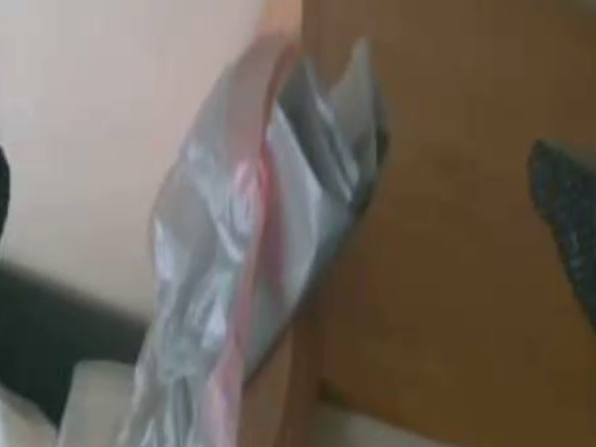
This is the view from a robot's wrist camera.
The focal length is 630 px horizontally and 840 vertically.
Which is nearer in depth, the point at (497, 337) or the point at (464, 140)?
point at (497, 337)

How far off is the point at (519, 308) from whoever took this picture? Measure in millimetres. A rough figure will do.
313

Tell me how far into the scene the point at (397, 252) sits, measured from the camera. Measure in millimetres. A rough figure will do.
301

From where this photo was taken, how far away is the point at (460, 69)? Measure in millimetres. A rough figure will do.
402

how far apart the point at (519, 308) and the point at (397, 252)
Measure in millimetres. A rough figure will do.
62

